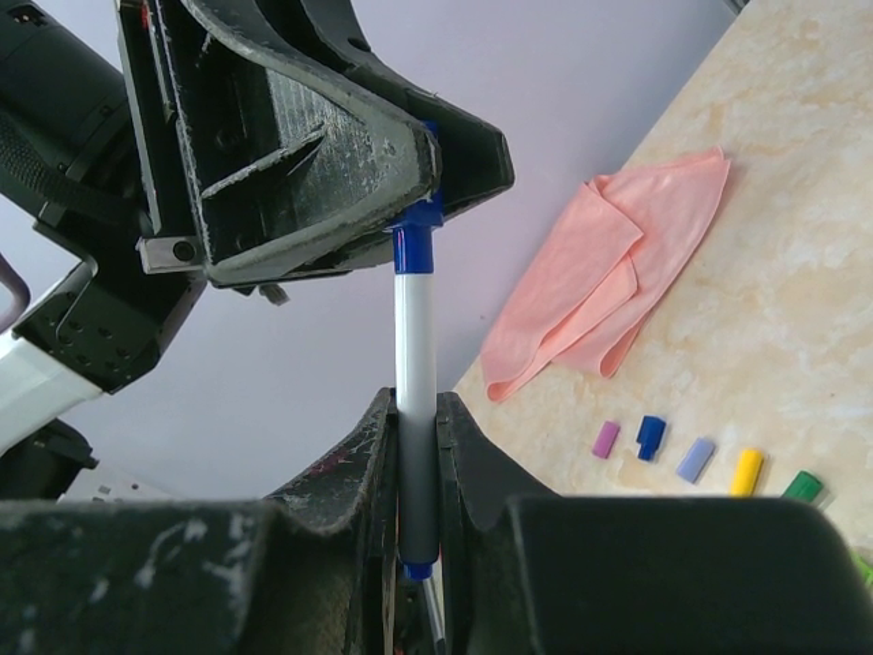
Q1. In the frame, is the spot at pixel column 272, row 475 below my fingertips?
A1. yes

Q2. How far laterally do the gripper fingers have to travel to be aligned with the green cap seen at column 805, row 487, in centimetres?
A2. right 21.0 cm

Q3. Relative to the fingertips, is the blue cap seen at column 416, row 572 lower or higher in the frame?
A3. lower

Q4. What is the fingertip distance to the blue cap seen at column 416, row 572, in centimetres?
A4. roughly 4.5 cm

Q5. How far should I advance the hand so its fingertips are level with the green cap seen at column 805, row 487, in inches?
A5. roughly 1.6 in

